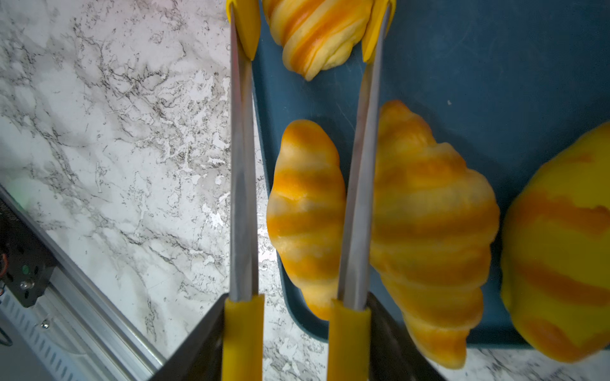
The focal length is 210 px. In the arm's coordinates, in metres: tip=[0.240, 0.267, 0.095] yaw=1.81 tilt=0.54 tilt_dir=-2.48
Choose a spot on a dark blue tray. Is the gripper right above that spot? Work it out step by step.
Dark blue tray: at (498, 68)
Where the gripper would land: (314, 271)
Offset right in the image ≈ 0.118 m
Offset up in the image ≈ 0.124 m
Image right, in the arm's axes = (cos(yaw), sin(yaw)) = (cos(1.81), sin(1.81)) = (-0.237, 0.972)
Image up, in the arm's axes = (-sin(yaw), cos(yaw)) = (-0.972, -0.237)
Move = offset right · image right + offset up · image up = 0.118 · (-0.237, 0.972) + 0.124 · (-0.972, -0.237) = (-0.148, 0.085) m
New position = tip + move = (0.240, 0.267) + (-0.148, 0.085) = (0.092, 0.352) m
Distance to move = √((-0.148)² + 0.085²) = 0.171 m
Lined up (within 0.02 m)? 0.171 ≥ 0.02, so no
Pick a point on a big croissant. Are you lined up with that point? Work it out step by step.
Big croissant: at (306, 207)
Where the gripper would land: (314, 271)
Offset right in the image ≈ -0.005 m
Offset up in the image ≈ 0.038 m
Image right, in the arm's axes = (cos(yaw), sin(yaw)) = (cos(1.81), sin(1.81)) = (-0.237, 0.972)
Image up, in the arm's axes = (-sin(yaw), cos(yaw)) = (-0.972, -0.237)
Move = offset right · image right + offset up · image up = -0.005 · (-0.237, 0.972) + 0.038 · (-0.972, -0.237) = (-0.036, -0.014) m
New position = tip + move = (0.240, 0.267) + (-0.036, -0.014) = (0.204, 0.253) m
Distance to move = √((-0.036)² + (-0.014)²) = 0.039 m
Lined up (within 0.02 m)? 0.039 ≥ 0.02, so no
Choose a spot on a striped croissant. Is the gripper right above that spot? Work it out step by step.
Striped croissant: at (318, 29)
Where the gripper would land: (314, 271)
Offset right in the image ≈ 0.004 m
Offset up in the image ≈ 0.139 m
Image right, in the arm's axes = (cos(yaw), sin(yaw)) = (cos(1.81), sin(1.81)) = (-0.237, 0.972)
Image up, in the arm's axes = (-sin(yaw), cos(yaw)) = (-0.972, -0.237)
Move = offset right · image right + offset up · image up = 0.004 · (-0.237, 0.972) + 0.139 · (-0.972, -0.237) = (-0.136, -0.029) m
New position = tip + move = (0.240, 0.267) + (-0.136, -0.029) = (0.104, 0.238) m
Distance to move = √((-0.136)² + (-0.029)²) = 0.139 m
Lined up (within 0.02 m)? 0.139 ≥ 0.02, so no
